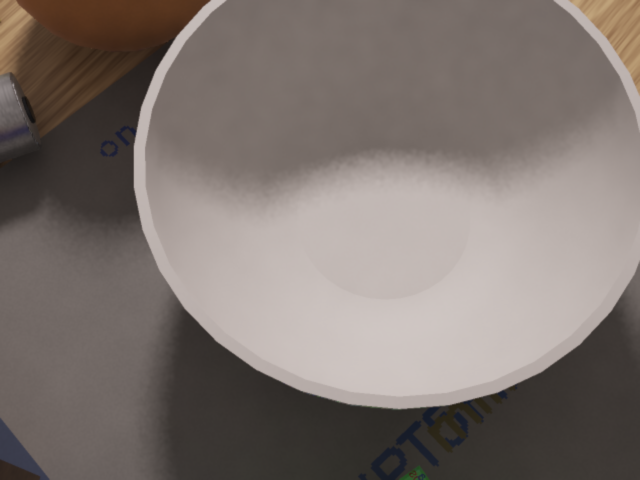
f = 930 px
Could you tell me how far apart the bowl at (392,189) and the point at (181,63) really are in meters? 0.079 m.
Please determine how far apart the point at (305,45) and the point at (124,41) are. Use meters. 0.057 m.
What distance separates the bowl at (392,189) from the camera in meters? 0.298 m.
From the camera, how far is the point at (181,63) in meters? 0.265 m.
